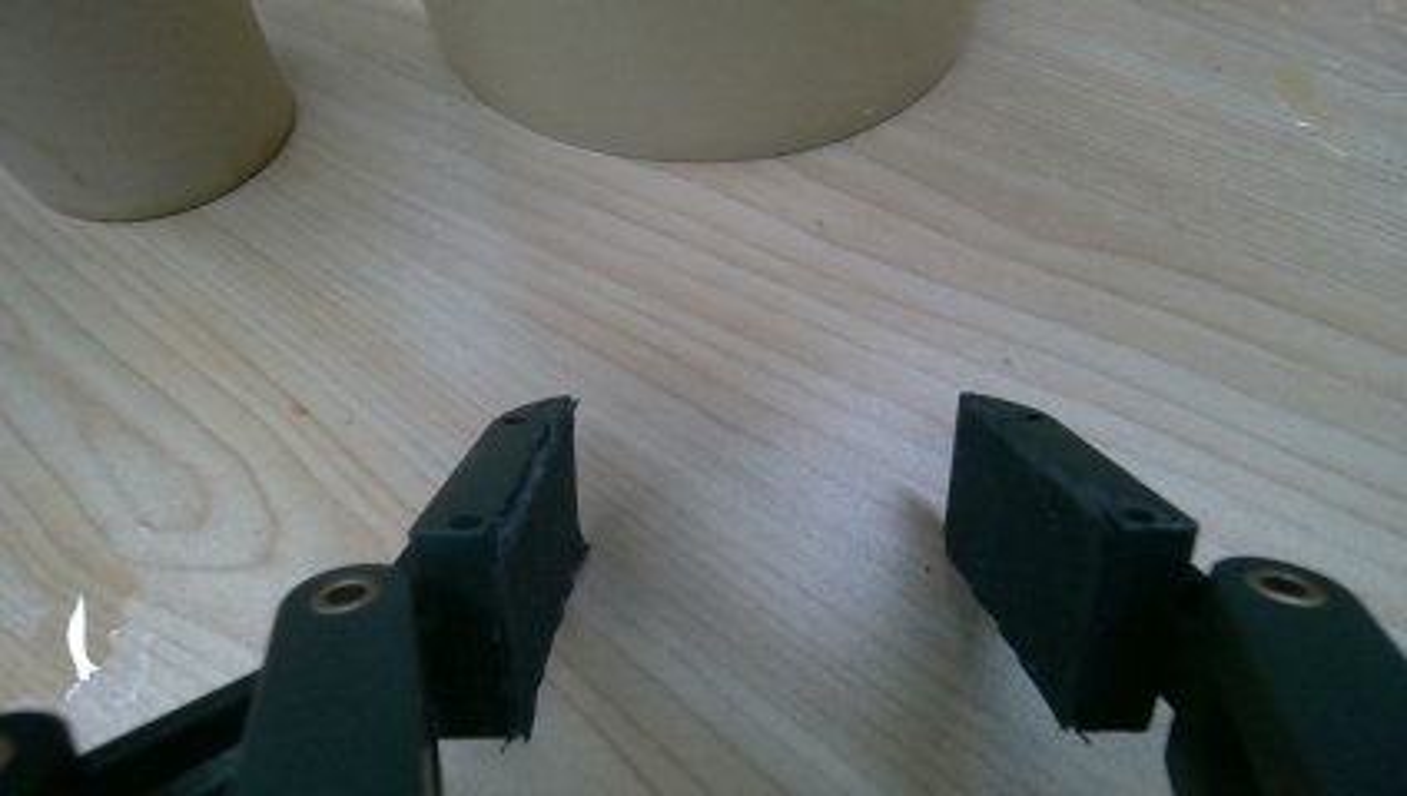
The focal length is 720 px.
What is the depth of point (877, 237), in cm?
13.9
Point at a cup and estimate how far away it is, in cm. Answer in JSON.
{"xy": [648, 77], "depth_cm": 13.5}
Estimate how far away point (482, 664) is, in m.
0.065
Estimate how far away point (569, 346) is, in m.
0.126
